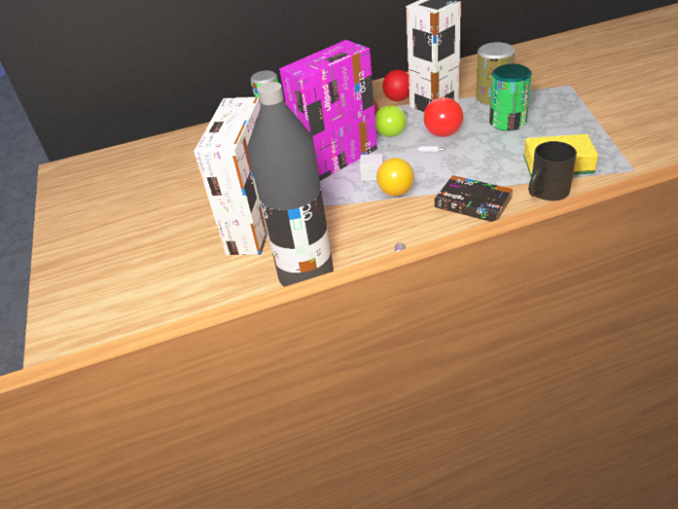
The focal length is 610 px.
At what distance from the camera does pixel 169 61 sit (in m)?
1.417

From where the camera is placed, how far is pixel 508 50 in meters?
1.227

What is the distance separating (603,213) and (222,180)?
53.4 cm

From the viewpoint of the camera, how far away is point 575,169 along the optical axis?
1063 mm

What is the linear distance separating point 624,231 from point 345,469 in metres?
0.428

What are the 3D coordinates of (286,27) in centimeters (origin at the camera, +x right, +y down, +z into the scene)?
(-12.5, -54.0, 145.7)

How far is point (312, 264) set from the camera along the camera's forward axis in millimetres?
893

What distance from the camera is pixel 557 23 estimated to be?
1695 millimetres

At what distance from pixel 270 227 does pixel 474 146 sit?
506 mm

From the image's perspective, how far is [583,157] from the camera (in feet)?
3.430

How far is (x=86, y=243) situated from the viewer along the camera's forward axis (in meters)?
1.076

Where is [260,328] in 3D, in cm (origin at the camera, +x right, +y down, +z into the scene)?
(-7.2, 6.8, 55.8)

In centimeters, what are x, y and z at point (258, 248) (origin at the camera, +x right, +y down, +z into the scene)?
(-13.1, -0.9, 99.2)

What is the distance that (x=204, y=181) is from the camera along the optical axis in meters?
0.915

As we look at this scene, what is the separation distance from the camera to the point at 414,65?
4.086ft

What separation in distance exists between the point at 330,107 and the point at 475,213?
1.032 feet

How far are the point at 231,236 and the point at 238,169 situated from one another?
0.431ft

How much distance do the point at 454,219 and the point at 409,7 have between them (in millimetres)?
452

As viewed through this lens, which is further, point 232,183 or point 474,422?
point 232,183
